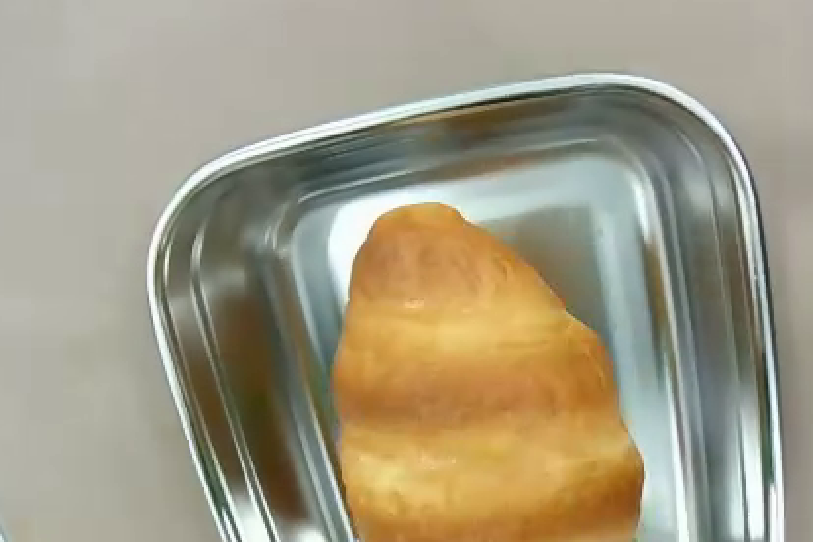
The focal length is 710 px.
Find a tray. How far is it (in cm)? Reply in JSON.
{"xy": [609, 177], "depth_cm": 18.0}
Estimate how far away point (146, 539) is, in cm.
22.0
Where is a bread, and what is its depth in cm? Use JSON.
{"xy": [491, 466], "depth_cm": 10.1}
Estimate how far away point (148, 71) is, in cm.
18.0
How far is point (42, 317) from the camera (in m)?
0.200
